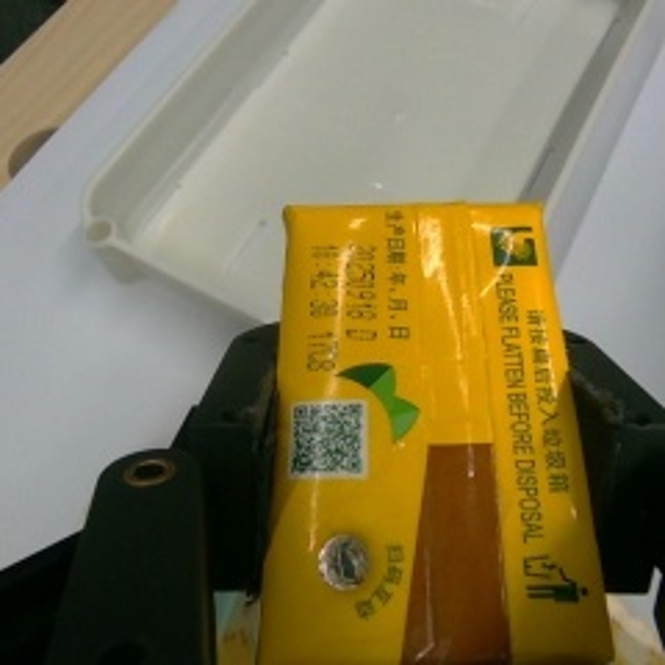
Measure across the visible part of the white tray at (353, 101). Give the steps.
Real size ≈ 26.1 cm
Opposite edges: (109, 160), (602, 160)
Apparent size = 602 - 109 = 493 px
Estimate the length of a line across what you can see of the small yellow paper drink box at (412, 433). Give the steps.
Real size ≈ 4.1 cm
Opposite edges: (279, 435), (578, 432)
Apparent size = √((578 - 279)² + (435 - 432)²) = 299 px
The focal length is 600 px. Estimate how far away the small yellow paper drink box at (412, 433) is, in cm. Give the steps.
Distance from the camera = focal length · real size / apparent size = 600 · 4.1 / 299 = 8.2 cm
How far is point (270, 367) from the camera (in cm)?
8.8
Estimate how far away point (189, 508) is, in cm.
6.4
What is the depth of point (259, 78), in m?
0.362
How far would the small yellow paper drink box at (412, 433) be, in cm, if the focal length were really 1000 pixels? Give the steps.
Distance from the camera = focal length · real size / apparent size = 1000 · 4.1 / 299 = 13.7 cm
